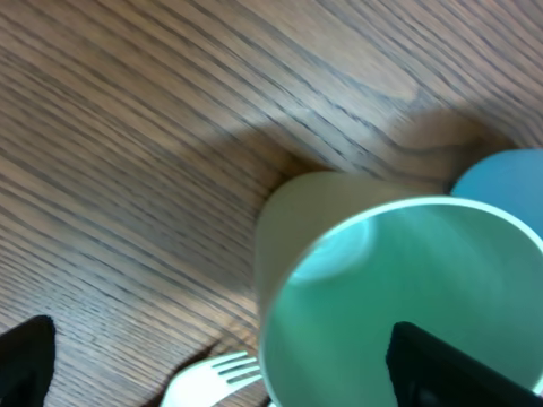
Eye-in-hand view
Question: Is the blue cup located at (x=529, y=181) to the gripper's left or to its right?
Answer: right

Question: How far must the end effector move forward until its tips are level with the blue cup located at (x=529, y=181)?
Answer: 0.052 m

